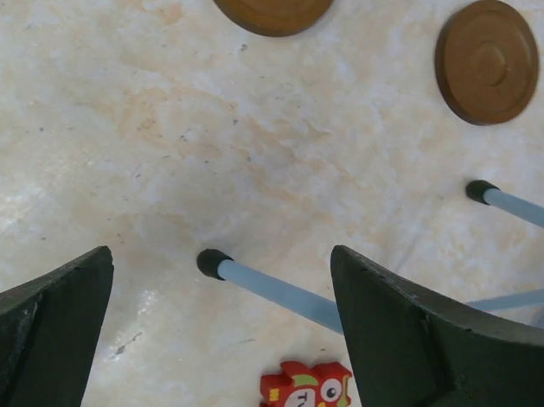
**What is the Euclidean distance from the gripper fingertips to the brown coaster seen at column 486, row 53?**
33.1 cm

